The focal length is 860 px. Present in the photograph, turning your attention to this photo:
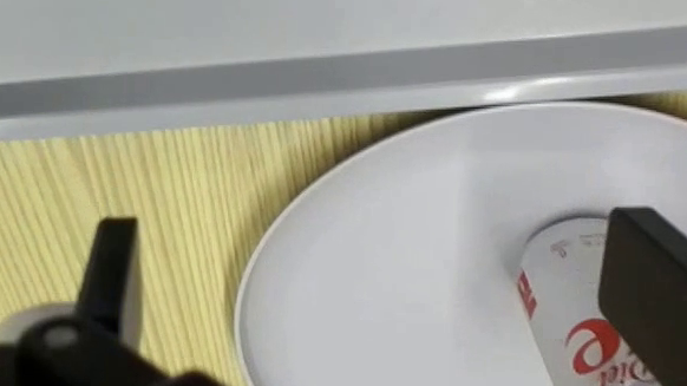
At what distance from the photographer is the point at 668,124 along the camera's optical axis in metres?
0.368

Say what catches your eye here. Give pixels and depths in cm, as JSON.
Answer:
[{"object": "silver Diet Coke can", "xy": [569, 313], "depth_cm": 36.8}, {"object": "light grey plate", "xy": [368, 301], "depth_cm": 43.7}]

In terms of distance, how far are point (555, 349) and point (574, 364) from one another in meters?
0.015

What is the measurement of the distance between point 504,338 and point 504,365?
0.020m

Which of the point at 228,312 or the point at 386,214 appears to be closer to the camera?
the point at 386,214

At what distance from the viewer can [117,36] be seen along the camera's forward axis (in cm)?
33.9

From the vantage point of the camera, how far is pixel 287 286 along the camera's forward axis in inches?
16.72

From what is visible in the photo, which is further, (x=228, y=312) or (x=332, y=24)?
(x=228, y=312)

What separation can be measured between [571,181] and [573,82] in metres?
0.061

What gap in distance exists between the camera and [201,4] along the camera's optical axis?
333 mm

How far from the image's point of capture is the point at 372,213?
1.320 ft

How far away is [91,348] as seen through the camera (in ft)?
0.348

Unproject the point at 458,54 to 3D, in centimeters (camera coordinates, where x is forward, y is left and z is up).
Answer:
(35.1, -4.5, 5.5)

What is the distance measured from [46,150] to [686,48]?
0.874ft

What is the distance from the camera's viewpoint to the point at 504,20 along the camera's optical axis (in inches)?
13.67

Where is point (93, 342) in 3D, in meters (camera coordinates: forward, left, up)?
(0.107, 0.032, -0.019)

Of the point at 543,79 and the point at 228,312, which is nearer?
the point at 543,79

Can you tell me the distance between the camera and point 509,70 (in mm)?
350
